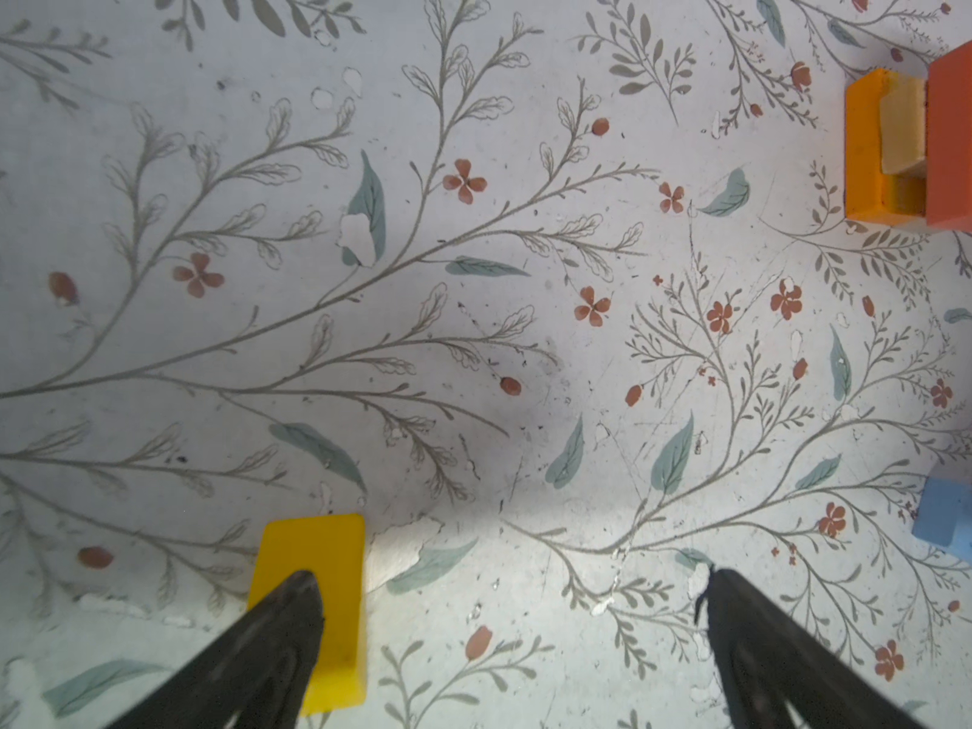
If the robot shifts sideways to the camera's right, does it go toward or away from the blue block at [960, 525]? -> Toward.
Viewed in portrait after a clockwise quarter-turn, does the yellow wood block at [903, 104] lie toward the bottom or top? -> Bottom.
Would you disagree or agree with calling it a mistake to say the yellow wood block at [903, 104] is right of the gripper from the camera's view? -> Disagree.
